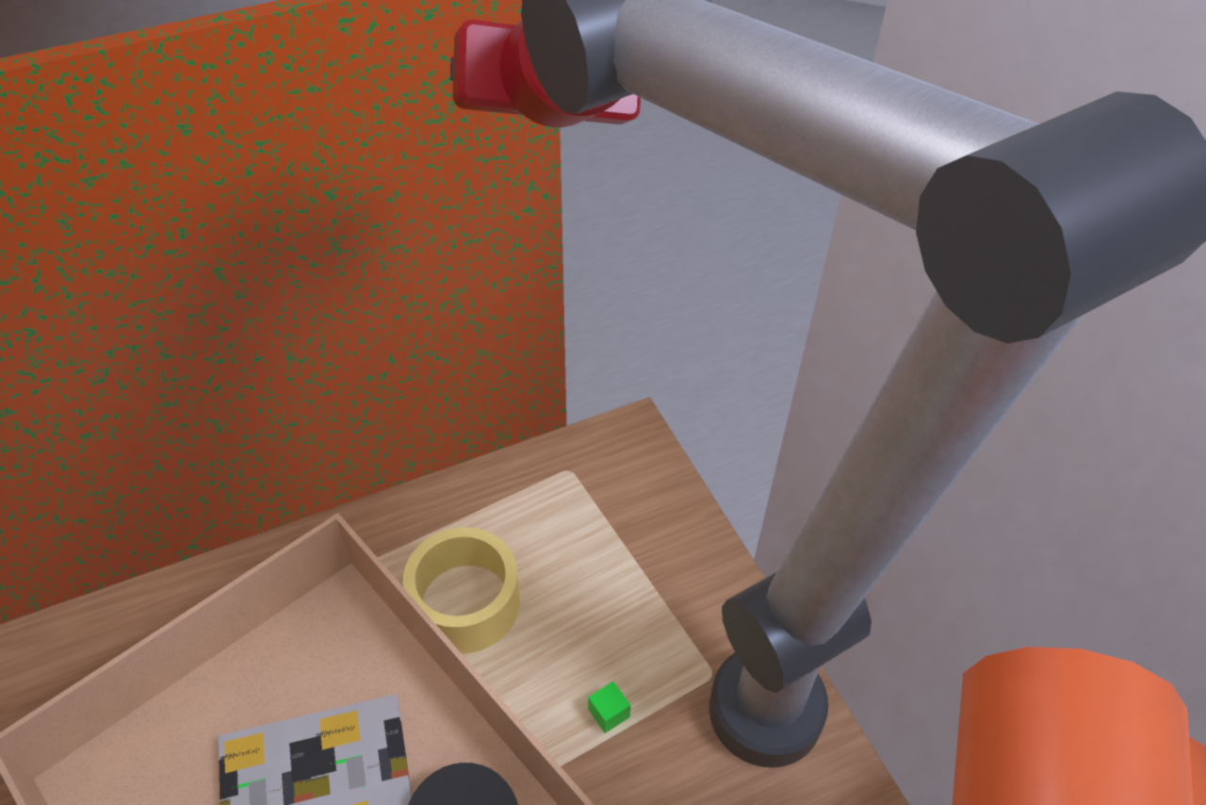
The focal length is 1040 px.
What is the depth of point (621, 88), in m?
0.535
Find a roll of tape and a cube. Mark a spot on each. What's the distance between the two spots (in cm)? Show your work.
Roll of tape: pixel (461, 554), depth ≈ 91.9 cm
Cube: pixel (609, 707), depth ≈ 82.4 cm
Gap across the image ≈ 16.9 cm
Depth gap = 91.9 − 82.4 = 9.5 cm
Total distance = √(gap across the image² + depth gap²) = √(16.9² + 9.5²) = 19.4 cm
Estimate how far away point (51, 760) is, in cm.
80.7
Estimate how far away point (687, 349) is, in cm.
210.2
